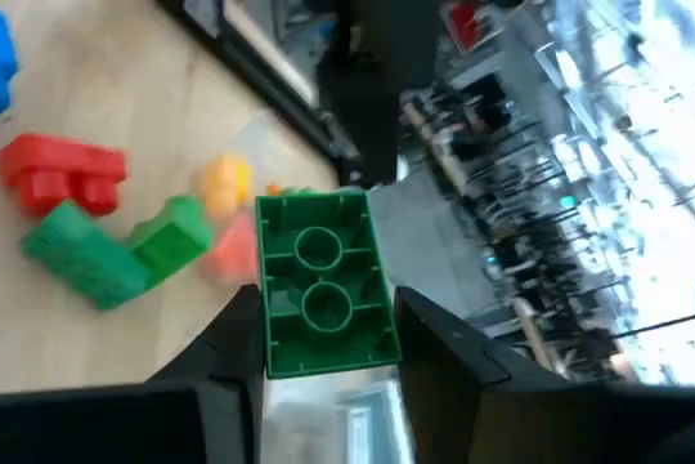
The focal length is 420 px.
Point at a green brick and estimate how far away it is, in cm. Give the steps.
Pixel: (319, 303)
Opposite edges: (320, 193), (333, 372)
Size in the image = √((333 - 320)² + (372 - 193)²) = 179 px
Actual size ≈ 4.5 cm
Depth = focal length × actual size / size in the image = 420 × 4.5 / 179 = 10.6 cm
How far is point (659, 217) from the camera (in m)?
3.831
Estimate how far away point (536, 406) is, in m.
0.051
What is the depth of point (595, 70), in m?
4.442
